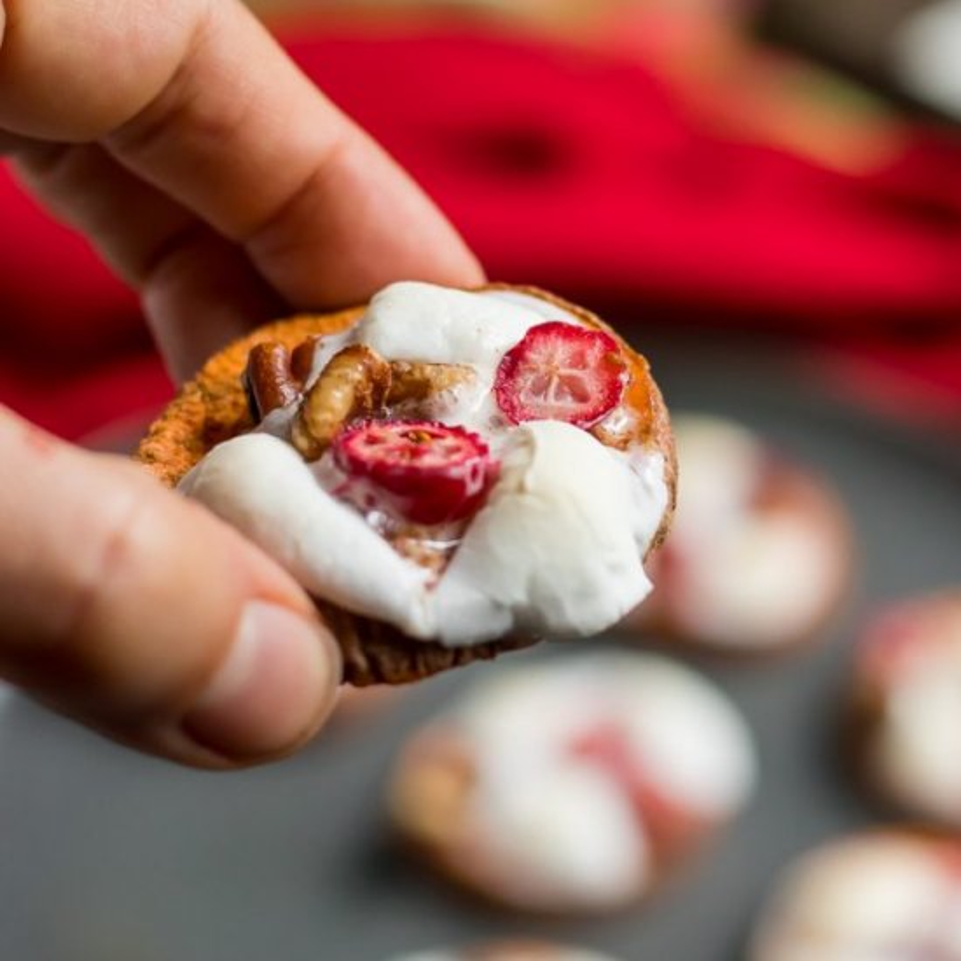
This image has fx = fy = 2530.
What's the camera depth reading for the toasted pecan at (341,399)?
0.228 meters
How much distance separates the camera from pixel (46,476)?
0.204 meters
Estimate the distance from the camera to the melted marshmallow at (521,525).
0.221 meters
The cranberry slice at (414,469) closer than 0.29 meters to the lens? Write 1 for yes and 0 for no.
1
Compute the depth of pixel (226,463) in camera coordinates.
0.225 meters
